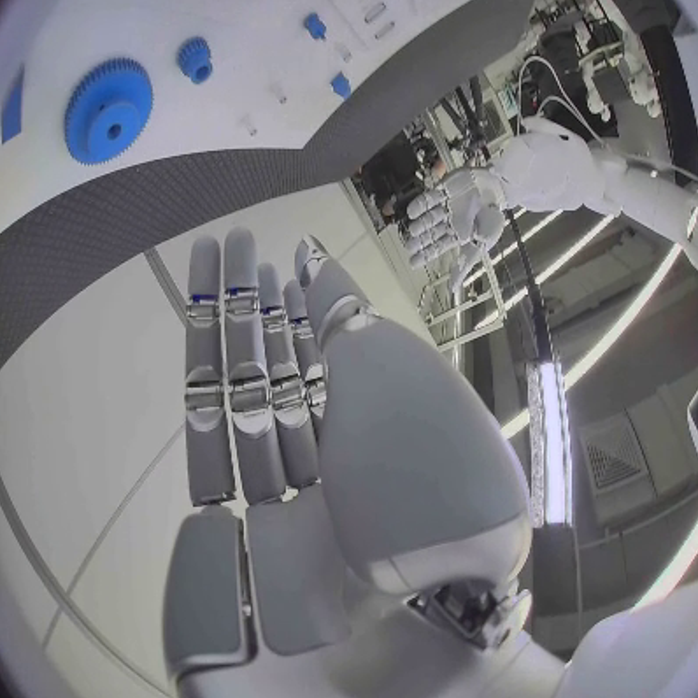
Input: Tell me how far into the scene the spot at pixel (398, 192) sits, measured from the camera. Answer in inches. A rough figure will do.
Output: 63 inches
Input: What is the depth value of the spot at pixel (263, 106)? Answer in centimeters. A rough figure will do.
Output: 18 centimeters
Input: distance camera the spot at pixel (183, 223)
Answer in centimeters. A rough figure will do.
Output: 25 centimeters
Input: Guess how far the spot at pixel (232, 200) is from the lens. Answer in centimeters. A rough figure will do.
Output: 31 centimeters
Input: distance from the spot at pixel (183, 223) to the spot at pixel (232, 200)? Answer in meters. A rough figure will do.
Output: 0.08 meters
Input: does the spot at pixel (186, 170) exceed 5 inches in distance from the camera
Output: Yep
